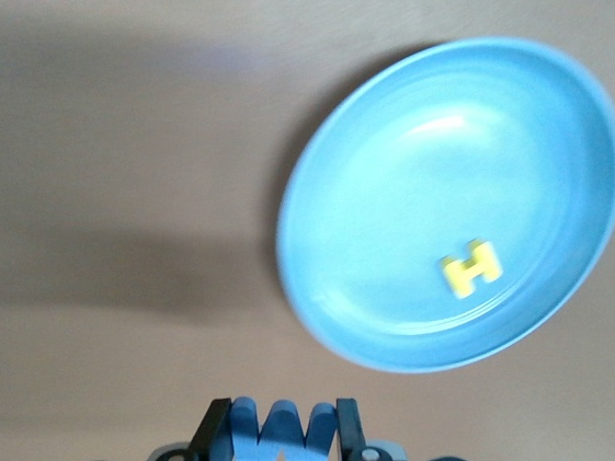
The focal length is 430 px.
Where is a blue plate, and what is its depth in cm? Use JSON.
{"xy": [397, 329], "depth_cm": 28.1}
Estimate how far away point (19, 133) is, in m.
0.200
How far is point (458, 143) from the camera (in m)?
0.232
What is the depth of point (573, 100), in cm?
21.9
